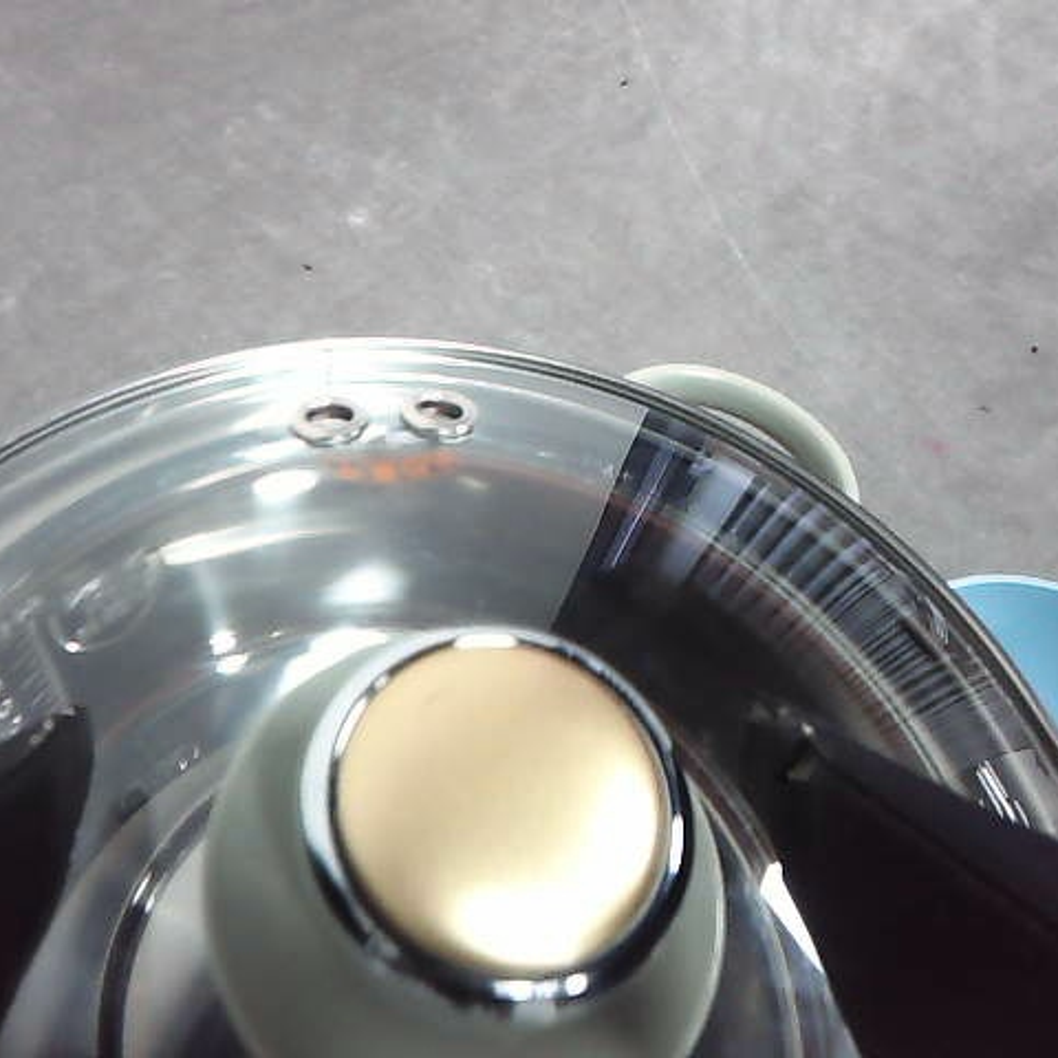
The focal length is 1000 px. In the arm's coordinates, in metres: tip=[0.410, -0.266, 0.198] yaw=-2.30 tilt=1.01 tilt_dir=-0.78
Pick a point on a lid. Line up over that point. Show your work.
Lid: pixel (239, 523)
Going straight down, the gripper lands at: (419, 732)
Gap right in the picture ≈ -0.036 m
Gap up in the picture ≈ 0.073 m
Picture right, in the arm's axes = (cos(yaw), sin(yaw)) = (cos(-2.30), sin(-2.30)) = (-0.666, -0.746)
Picture up, in the arm's axes = (-sin(yaw), cos(yaw)) = (0.746, -0.666)
Move = gap right × picture right + gap up × picture up = -0.036 × (-0.666, -0.746) + 0.073 × (0.746, -0.666) = (0.078, -0.022) m
Target = tip + move = (0.410, -0.266) + (0.078, -0.022) = (0.488, -0.288) m
Distance to move = √(0.078² + (-0.022)²) = 0.081 m
Lined up already (within 0.02 m)? 0.081 ≥ 0.02, so no
